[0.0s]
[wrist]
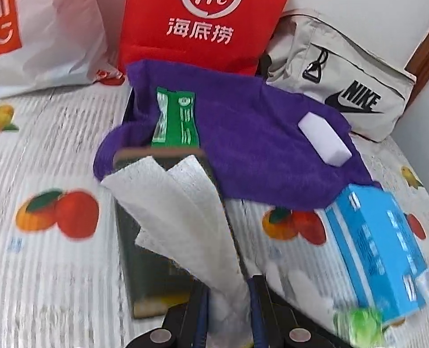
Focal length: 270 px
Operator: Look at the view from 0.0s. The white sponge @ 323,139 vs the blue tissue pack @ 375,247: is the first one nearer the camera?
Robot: Nope
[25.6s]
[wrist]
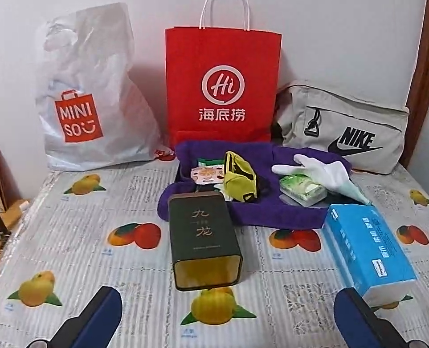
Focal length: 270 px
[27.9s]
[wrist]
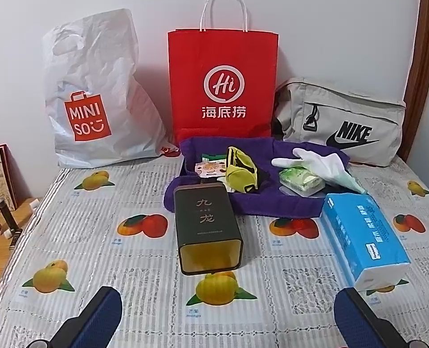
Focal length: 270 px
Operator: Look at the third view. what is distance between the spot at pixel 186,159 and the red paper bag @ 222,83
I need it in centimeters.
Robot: Around 18.5 cm.
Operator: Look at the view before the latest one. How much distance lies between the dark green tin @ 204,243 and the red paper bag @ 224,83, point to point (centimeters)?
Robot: The distance is about 35.2 cm.
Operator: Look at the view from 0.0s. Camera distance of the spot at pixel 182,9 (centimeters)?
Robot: The spot at pixel 182,9 sits about 33.9 cm away.
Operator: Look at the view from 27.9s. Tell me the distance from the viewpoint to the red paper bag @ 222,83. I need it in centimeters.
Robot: It's 56.6 cm away.
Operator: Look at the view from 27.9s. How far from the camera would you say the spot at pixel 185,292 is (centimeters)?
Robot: Close to 32.6 cm.
